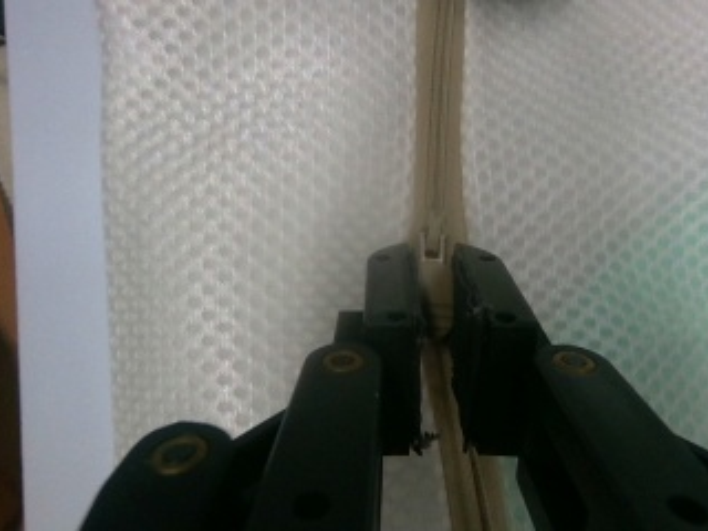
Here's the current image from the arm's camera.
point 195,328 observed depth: 4.6 inches
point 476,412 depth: 2.9 inches
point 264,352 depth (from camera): 4.5 inches
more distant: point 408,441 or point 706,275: point 706,275
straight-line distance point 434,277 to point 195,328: 2.3 inches
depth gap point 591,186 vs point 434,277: 0.9 inches
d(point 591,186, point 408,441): 3.3 inches
